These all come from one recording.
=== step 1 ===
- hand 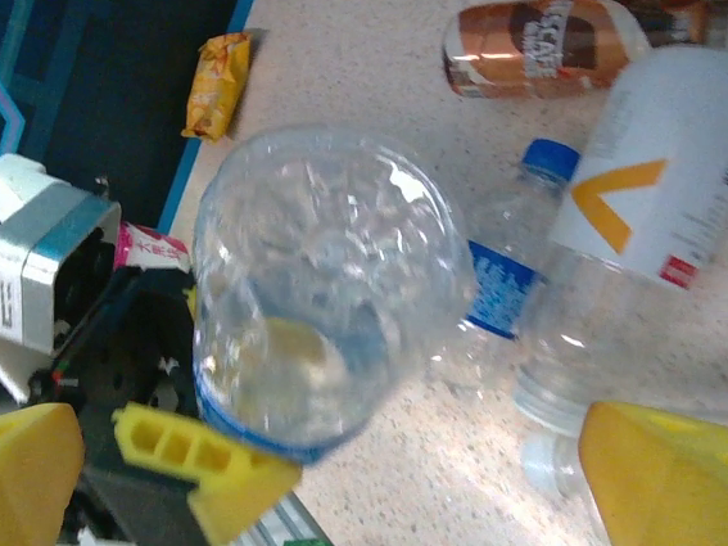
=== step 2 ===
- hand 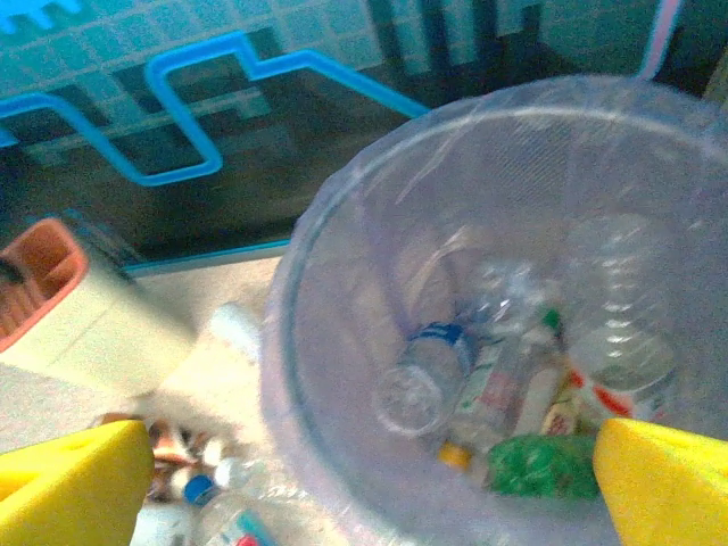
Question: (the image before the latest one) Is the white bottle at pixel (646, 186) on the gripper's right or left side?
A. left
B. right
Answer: B

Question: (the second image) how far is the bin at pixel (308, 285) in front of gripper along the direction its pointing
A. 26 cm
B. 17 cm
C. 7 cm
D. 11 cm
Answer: B

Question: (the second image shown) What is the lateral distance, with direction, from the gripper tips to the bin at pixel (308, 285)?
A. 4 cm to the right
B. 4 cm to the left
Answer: B

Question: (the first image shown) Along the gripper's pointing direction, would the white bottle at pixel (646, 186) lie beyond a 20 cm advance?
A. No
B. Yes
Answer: A

